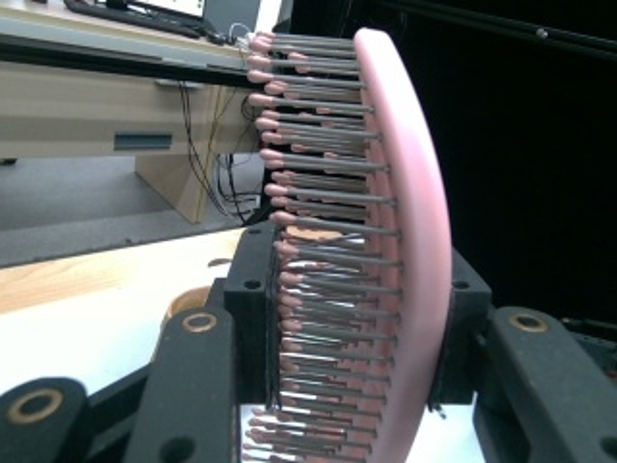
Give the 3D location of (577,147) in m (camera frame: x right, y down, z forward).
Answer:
(0.669, -0.209, 1.060)

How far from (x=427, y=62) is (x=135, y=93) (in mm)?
968

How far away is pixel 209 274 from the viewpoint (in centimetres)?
48.2

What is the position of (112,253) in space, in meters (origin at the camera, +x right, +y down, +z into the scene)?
(-0.238, 0.027, 0.498)

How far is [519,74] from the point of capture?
3.700ft

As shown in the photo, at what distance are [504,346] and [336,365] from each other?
0.119 ft

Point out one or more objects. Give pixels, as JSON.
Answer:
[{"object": "bristles", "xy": [317, 251]}]

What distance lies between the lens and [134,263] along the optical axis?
48.8 centimetres

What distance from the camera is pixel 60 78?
1220 mm

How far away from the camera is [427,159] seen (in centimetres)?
7.6

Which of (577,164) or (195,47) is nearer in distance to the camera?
(577,164)

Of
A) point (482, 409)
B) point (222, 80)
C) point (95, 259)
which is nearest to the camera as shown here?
point (482, 409)

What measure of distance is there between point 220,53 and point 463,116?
0.884 meters

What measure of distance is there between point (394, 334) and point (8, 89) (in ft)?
4.700

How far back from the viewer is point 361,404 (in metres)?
0.089

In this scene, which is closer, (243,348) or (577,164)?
(243,348)

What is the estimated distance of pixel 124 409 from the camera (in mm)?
66

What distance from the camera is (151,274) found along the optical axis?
460 mm
